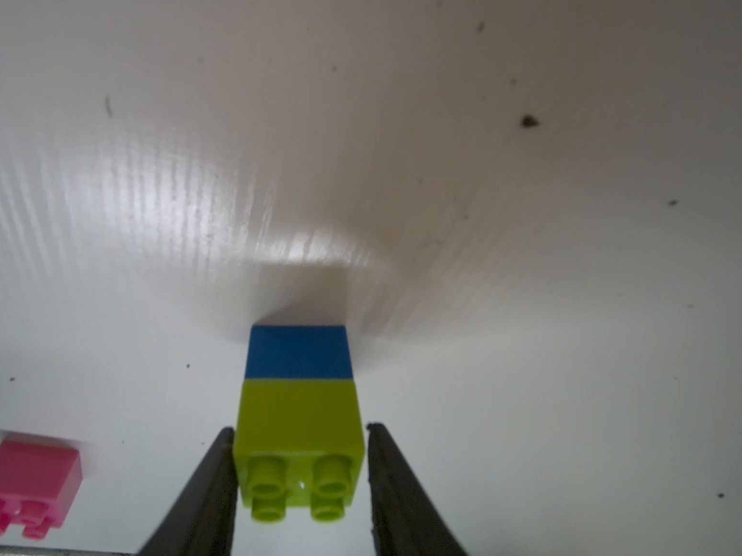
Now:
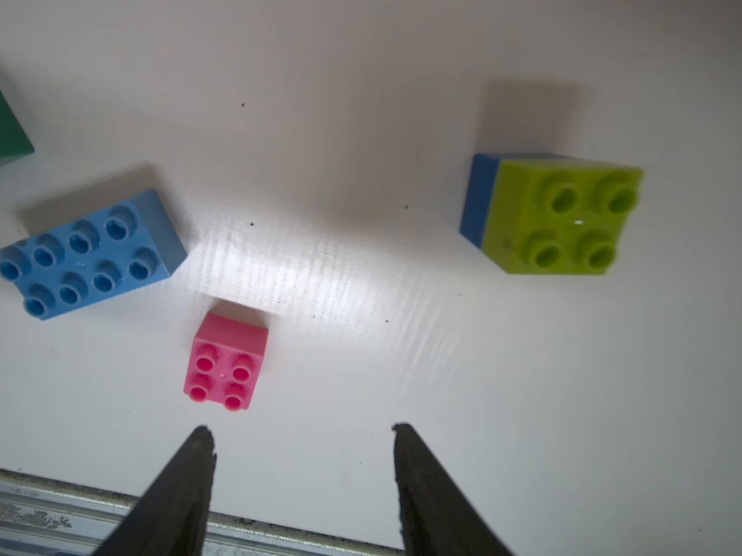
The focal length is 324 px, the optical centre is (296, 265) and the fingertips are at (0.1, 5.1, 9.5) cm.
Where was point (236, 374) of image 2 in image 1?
[30, 515]
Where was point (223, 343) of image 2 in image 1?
[7, 491]
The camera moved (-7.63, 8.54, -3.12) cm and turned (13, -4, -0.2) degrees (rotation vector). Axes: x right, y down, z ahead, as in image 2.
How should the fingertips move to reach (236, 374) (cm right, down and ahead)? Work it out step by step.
Same point in image 1: (30, 515)
Lens distortion: small
Corrected for the turn = (30, 515) rotated by (-13, 4, 0.2) degrees = (9, 636)
Parallax in y = 636 − 374 = 262 px
Pixels from centre = 636 − 265 = 371 px
Depth = (focal length × move down − pixels from centre × move ahead) / parallax = (324 × 8.54 − 371 × (-3.12)) / 262 = (2766.96 − (-1157.52)) / 262 = 3924.48 / 262 = 15.0 cm
Right of the camera ≈ -2.8 cm
Down from the camera ≈ 4.7 cm
Offset = (right, down, depth) − fingertips = (-2.8, 4.7, 15.0) − (0.1, 5.1, 9.5) = (-2.9, -0.4, 5.5) cm
Between the fingers? no
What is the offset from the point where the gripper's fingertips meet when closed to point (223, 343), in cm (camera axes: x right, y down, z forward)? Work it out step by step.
Same point in image 1: (7, 491)
Lens distortion: small
Corrected for the turn = (7, 491) rotated by (-13, 4, 0.2) degrees = (-10, 601)
Parallax in y = 601 − 343 = 258 px
Pixels from centre = 601 − 265 = 336 px
Depth = (focal length × move down − pixels from centre × move ahead) / parallax = (324 × 8.54 − 336 × (-3.12)) / 258 = (2766.96 − (-1048.32)) / 258 = 3815.28 / 258 = 14.8 cm
Right of the camera ≈ -3.3 cm
Down from the camera ≈ 3.4 cm
Offset = (right, down, depth) − fingertips = (-3.3, 3.4, 14.8) − (0.1, 5.1, 9.5) = (-3.4, -1.7, 5.3) cm
Between the fingers? no
